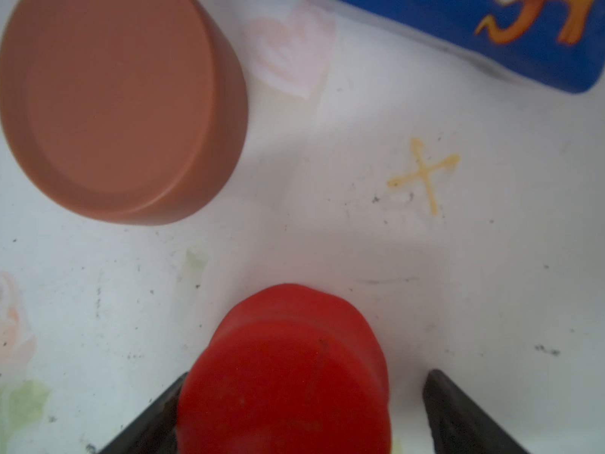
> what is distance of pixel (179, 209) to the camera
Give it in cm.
9.4
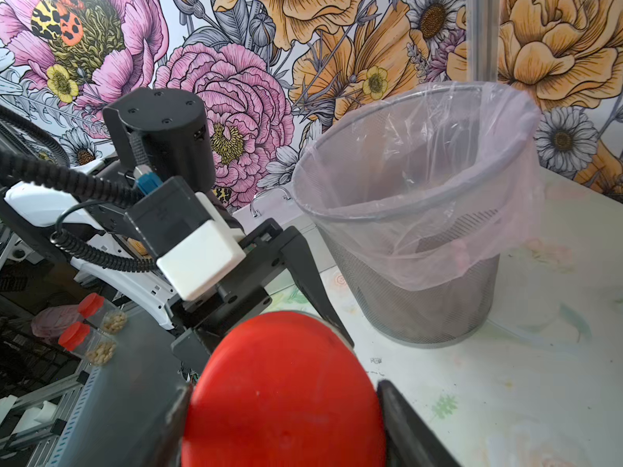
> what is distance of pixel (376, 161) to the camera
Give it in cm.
45.0
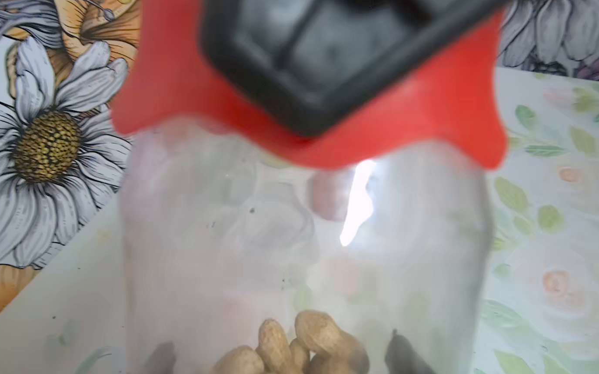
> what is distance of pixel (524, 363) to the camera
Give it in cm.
29.2
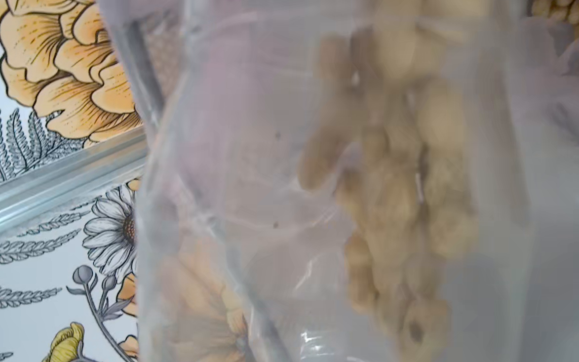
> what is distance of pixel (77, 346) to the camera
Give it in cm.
34.6
